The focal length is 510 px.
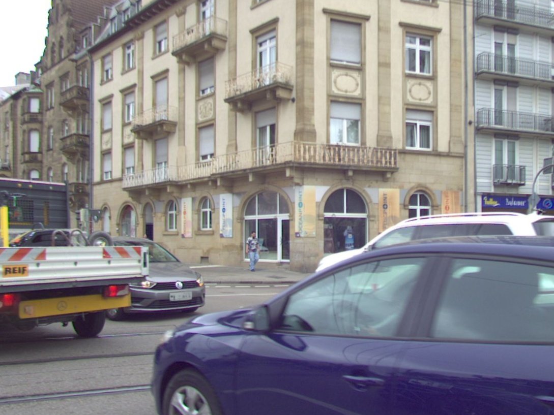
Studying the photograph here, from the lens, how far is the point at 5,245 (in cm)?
682

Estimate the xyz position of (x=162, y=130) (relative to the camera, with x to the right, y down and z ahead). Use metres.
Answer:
(-6.71, -4.44, 30.94)

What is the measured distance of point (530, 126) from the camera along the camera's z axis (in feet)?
86.6

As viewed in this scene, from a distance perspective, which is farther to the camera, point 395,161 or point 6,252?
point 395,161

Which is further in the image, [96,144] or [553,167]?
[96,144]

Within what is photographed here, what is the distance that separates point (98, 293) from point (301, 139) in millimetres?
16266

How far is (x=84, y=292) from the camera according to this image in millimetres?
6566

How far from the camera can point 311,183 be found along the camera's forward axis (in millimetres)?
22357

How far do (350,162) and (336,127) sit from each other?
207cm

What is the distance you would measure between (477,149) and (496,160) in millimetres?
1461

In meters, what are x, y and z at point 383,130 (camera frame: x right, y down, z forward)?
(4.99, -3.48, 23.52)

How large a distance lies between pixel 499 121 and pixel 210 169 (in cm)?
1526

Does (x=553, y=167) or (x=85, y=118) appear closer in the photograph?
(x=553, y=167)

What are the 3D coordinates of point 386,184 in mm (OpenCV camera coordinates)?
(5129, -1028, 23425)

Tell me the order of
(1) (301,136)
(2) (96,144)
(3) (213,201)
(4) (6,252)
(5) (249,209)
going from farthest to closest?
(2) (96,144), (3) (213,201), (5) (249,209), (1) (301,136), (4) (6,252)

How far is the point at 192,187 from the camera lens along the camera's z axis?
28774mm

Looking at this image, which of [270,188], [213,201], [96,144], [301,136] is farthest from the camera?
[96,144]

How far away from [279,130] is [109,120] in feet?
63.2

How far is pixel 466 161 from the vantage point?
24677 millimetres

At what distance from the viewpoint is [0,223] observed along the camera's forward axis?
25.8 ft

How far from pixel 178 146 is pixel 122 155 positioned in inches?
292

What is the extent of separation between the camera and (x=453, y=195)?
24.5 metres

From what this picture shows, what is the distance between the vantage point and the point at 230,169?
85.7ft
